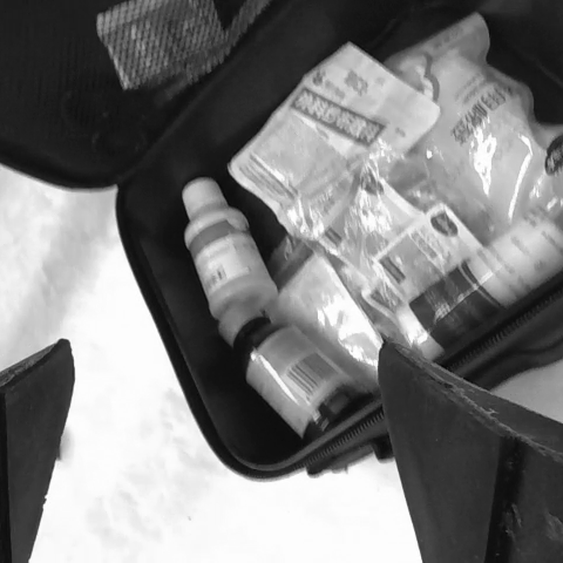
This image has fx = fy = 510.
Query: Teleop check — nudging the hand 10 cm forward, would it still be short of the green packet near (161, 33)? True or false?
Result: True
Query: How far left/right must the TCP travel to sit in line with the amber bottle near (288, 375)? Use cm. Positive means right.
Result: +3.1
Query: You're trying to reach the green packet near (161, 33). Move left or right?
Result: left
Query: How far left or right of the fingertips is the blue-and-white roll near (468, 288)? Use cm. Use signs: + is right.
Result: +11.1
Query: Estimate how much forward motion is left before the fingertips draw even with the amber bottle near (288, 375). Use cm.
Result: 6.0
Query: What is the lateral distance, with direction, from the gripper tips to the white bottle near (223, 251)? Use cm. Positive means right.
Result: -0.5
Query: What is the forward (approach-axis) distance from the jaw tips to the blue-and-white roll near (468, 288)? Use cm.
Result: 6.9
